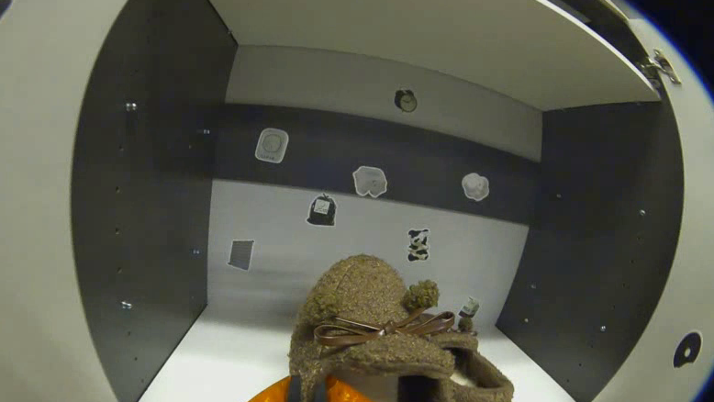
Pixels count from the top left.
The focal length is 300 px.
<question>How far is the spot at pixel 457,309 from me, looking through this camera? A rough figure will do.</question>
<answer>About 44 cm.</answer>
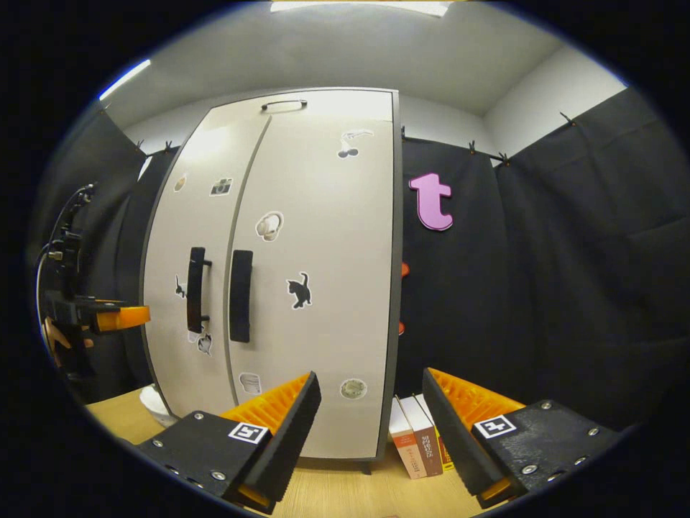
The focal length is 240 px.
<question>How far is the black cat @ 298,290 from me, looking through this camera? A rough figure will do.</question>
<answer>About 36 cm.</answer>
